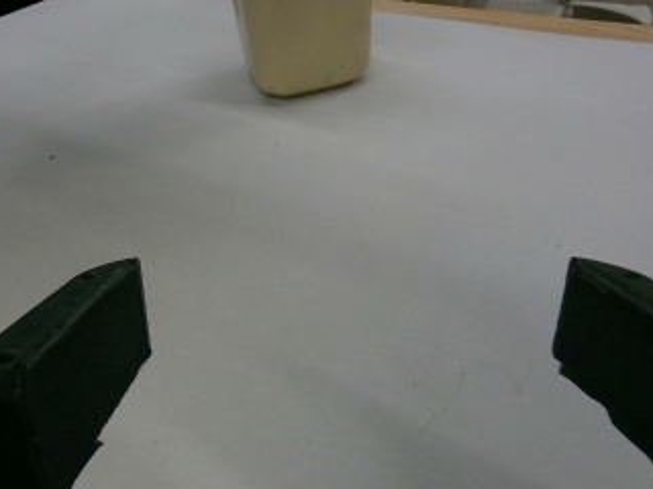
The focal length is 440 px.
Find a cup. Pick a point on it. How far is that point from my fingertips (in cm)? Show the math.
Where the fingertips would meet: at (346, 278), depth ≈ 11.2 cm
Cup: at (305, 47), depth ≈ 27.5 cm
Ahead = object depth − fingertip depth = 27.5 − 11.2 = 16.3 cm
Right of the fingertips ≈ -1.2 cm
Down from the fingertips ≈ -13.2 cm
Distance = √(ahead² + right² + down²) = √(16.3² + (-1.2)² + (-13.2)²) = 21.0 cm
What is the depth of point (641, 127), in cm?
24.2
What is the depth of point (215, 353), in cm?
16.9
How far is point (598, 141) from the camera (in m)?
0.237
